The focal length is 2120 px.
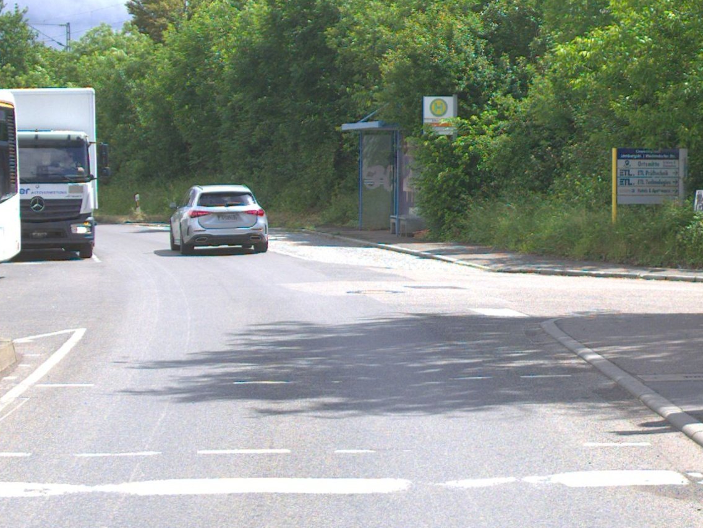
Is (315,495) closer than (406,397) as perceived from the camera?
Yes

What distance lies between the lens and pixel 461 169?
49.8m

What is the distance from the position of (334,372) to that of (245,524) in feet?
23.5

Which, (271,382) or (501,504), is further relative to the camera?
(271,382)

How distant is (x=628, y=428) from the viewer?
12.7m

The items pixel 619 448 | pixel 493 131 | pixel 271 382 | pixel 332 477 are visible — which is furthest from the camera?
pixel 493 131

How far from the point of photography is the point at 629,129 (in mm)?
42423

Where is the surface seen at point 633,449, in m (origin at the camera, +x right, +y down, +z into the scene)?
(1.58, 1.03, 11.83)

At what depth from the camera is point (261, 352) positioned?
18482 mm

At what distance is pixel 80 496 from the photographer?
1040 cm

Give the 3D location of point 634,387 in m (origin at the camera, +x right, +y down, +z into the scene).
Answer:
(1.98, 0.86, 14.81)

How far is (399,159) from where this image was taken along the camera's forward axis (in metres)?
56.9

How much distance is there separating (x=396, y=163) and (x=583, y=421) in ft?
145

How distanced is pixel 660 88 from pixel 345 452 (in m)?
32.2

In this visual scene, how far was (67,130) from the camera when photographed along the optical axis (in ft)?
147

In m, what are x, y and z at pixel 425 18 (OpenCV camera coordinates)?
(1.96, -6.49, 56.45)

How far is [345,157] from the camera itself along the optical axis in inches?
2594

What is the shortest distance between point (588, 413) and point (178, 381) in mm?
3822

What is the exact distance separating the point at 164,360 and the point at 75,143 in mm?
26062

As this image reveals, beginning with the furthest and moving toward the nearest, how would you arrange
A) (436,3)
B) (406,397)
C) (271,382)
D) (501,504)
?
(436,3)
(271,382)
(406,397)
(501,504)

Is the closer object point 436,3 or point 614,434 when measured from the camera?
point 614,434

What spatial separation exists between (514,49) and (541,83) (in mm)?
1045

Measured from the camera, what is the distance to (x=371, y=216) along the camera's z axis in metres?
62.8
